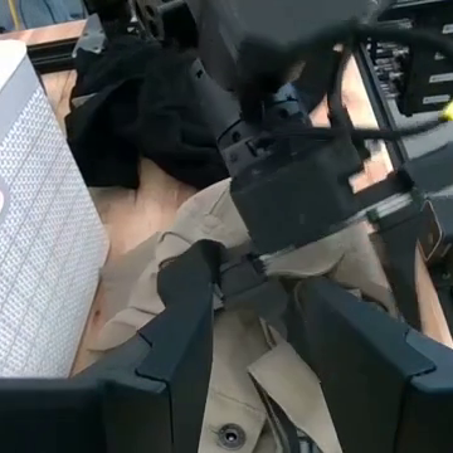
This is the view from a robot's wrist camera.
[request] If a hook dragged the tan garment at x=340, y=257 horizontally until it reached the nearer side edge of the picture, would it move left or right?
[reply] right
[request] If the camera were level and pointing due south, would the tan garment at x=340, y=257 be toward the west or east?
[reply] west
